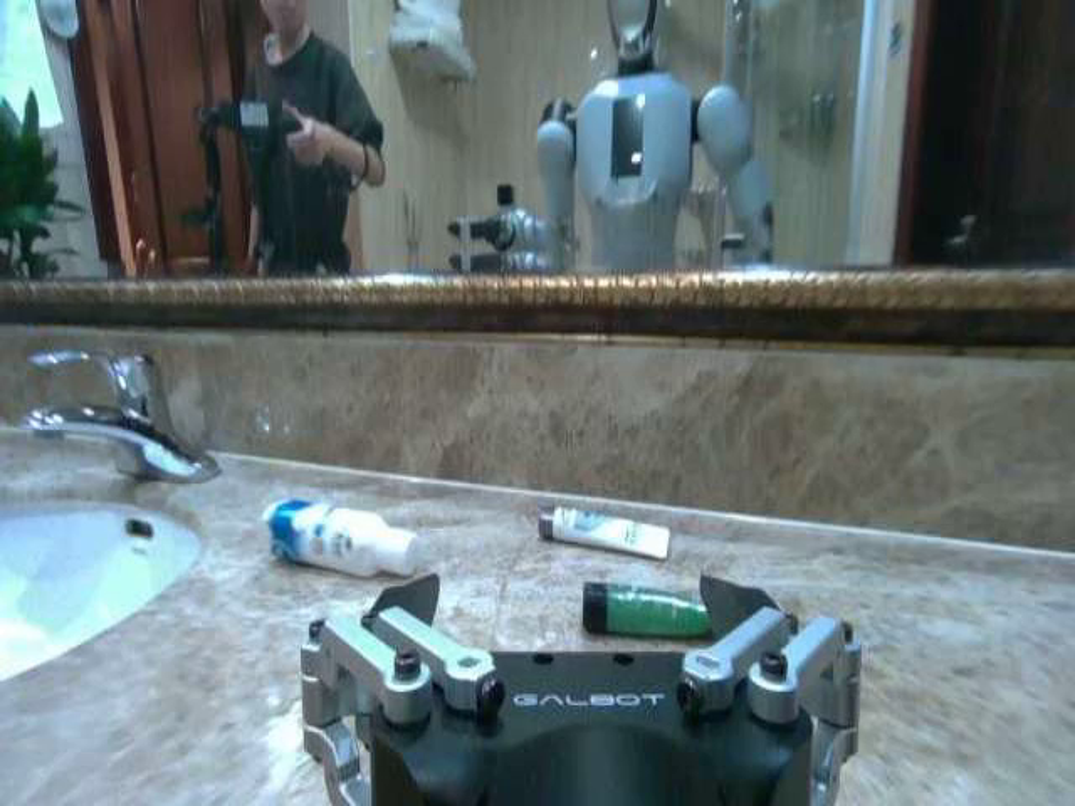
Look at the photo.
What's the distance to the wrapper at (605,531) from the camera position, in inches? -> About 19 in
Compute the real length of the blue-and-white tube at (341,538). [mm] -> About 137 mm
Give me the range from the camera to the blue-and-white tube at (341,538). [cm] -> About 45 cm
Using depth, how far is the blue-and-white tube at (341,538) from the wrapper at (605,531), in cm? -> About 22 cm
